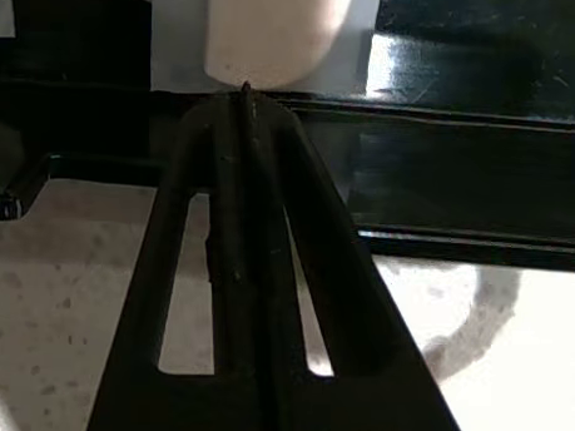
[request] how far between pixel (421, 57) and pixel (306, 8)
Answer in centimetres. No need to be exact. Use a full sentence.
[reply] The real-world distance between pixel (421, 57) and pixel (306, 8) is approximately 3 centimetres.
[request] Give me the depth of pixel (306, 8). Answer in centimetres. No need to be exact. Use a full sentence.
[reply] The distance between the camera and pixel (306, 8) comes out to 14 centimetres.
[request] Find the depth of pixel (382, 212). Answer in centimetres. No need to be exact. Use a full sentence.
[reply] In this image, the depth of pixel (382, 212) is roughly 12 centimetres.
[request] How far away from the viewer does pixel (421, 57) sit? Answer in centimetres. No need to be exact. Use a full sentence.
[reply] Pixel (421, 57) appears at a camera distance of 15 centimetres.
